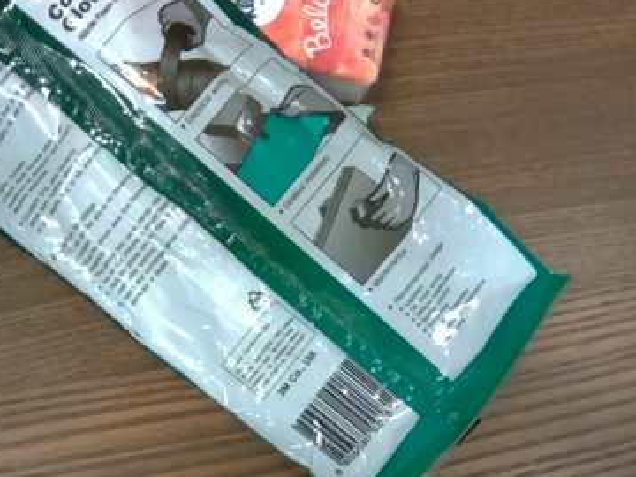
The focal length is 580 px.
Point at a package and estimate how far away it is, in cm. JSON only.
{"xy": [334, 290], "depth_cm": 22.5}
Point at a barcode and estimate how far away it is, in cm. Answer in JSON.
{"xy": [350, 408], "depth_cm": 23.1}
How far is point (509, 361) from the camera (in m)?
0.240
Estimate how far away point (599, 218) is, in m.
0.290
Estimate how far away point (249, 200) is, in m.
0.218
